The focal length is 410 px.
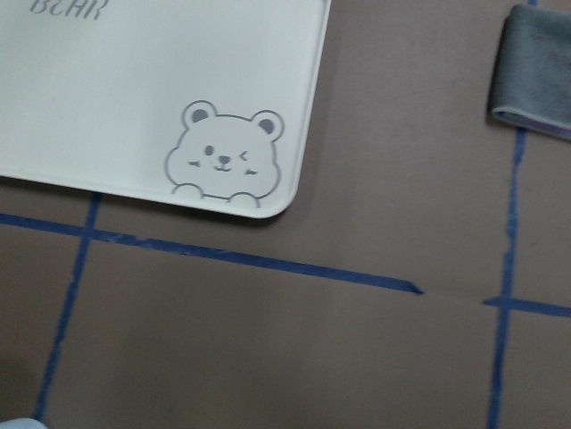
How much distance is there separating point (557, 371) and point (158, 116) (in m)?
0.44

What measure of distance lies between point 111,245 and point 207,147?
0.430 feet

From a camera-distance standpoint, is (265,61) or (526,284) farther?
(265,61)

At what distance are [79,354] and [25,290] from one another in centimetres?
8.1

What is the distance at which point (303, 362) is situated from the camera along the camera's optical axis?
14.57 inches

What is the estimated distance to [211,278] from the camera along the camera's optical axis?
38.5 centimetres

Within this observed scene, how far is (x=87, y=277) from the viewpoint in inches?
15.30

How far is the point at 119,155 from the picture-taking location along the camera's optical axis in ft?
1.34

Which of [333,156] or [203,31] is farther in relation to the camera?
[203,31]

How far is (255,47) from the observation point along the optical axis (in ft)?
1.40

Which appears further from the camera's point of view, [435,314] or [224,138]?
[224,138]

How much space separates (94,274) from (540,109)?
451 millimetres

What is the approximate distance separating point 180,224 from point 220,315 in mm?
93

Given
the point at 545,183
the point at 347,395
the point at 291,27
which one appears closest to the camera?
the point at 347,395

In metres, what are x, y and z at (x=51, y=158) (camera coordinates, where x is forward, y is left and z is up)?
(0.408, 0.233, 0.054)

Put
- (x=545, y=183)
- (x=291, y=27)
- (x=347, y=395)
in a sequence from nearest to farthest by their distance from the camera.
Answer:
(x=347, y=395) → (x=545, y=183) → (x=291, y=27)

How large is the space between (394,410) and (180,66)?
387 mm

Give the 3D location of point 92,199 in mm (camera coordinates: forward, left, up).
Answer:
(402, 189, 13)

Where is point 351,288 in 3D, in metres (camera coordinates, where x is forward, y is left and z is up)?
(0.380, -0.060, -0.069)

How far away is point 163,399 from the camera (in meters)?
0.37

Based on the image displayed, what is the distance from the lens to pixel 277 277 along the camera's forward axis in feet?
1.26

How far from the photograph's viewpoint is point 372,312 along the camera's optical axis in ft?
1.23

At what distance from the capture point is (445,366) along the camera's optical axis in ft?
1.20
